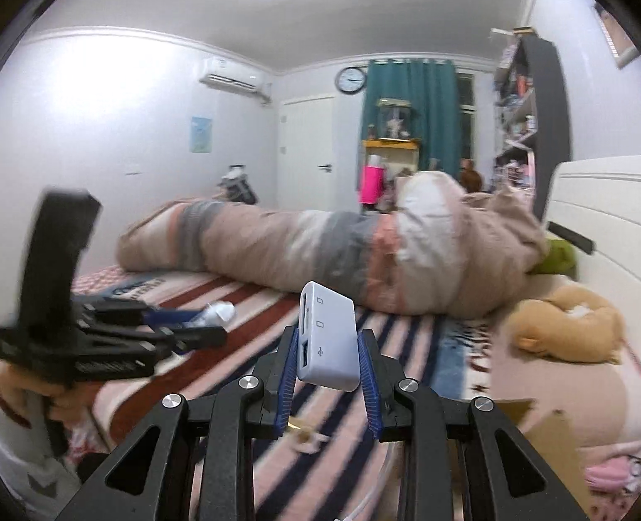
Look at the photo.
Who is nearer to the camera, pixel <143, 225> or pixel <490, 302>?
pixel <490, 302>
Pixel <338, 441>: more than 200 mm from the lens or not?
yes
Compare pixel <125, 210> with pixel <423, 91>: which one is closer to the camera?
pixel <125, 210>
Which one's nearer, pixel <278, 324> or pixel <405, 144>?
pixel <278, 324>
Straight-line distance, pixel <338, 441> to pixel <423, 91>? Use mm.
3193 mm
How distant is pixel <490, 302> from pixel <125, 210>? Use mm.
2627 mm
